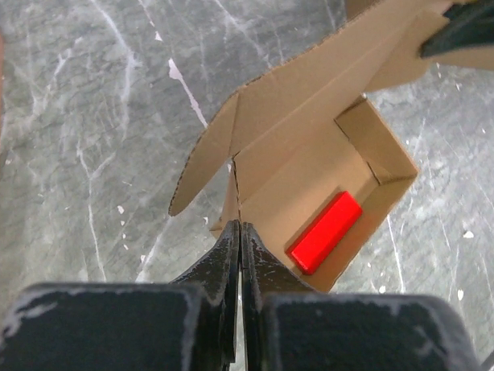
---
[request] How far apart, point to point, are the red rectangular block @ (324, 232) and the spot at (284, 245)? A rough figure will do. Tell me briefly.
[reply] Roughly 0.04 m in a straight line.
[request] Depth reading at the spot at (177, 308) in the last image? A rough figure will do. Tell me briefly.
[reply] About 0.04 m from the camera.
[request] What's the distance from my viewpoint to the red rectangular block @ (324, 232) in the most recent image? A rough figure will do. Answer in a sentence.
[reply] Its depth is about 0.29 m.
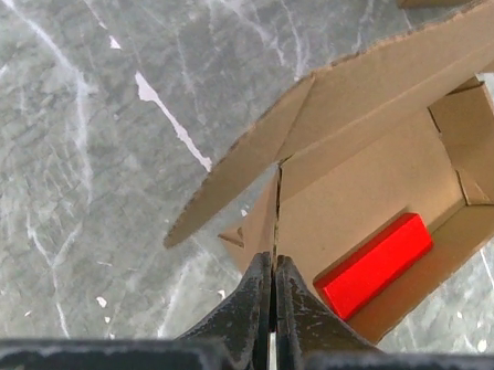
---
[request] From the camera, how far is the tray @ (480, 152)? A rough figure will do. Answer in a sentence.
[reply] It's roughly 0.29 m from the lens.
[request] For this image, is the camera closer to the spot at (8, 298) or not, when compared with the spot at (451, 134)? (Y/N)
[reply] Y
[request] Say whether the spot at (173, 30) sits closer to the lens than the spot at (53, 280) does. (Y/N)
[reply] N
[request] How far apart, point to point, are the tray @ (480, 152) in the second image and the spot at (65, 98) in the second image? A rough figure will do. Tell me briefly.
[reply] Best guess: 0.27 m.
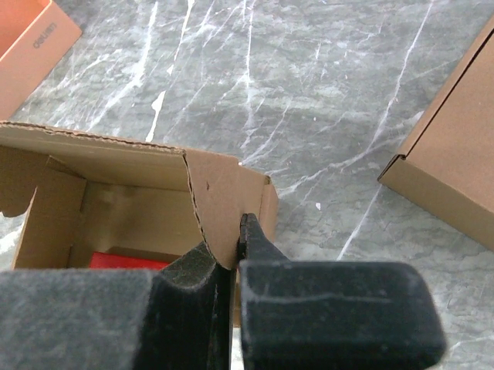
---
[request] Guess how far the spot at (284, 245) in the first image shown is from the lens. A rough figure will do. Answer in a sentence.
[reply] The spot at (284, 245) in the first image shown sits about 0.29 m away.
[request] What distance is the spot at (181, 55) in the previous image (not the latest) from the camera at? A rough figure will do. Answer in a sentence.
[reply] The depth is 0.30 m.
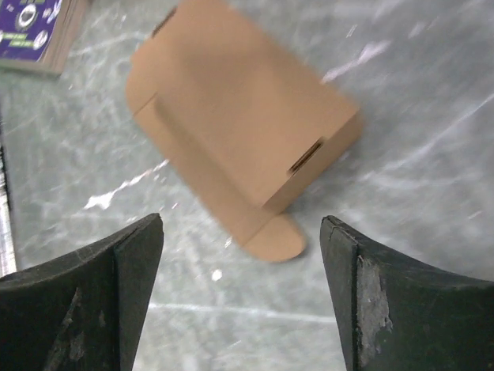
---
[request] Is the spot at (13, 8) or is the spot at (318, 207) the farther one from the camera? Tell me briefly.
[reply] Probably the spot at (13, 8).
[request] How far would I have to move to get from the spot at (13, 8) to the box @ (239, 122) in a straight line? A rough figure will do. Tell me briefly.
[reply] Just about 0.39 m.
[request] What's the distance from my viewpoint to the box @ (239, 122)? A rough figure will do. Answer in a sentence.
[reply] It's 0.22 m away.
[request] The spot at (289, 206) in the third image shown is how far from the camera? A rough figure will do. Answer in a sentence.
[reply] That's 0.24 m.
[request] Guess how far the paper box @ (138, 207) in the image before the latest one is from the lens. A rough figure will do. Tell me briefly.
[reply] Maybe 0.26 m.
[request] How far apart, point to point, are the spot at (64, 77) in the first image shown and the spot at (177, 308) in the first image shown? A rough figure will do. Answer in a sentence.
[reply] My estimate is 0.29 m.
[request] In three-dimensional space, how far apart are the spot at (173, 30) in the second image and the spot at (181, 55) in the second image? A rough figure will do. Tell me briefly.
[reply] 0.02 m or so.
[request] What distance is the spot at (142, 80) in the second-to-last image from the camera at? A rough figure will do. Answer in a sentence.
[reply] It's roughly 0.30 m from the lens.
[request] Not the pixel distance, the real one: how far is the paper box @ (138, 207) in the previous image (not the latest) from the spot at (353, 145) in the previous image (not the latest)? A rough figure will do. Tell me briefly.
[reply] Around 0.19 m.
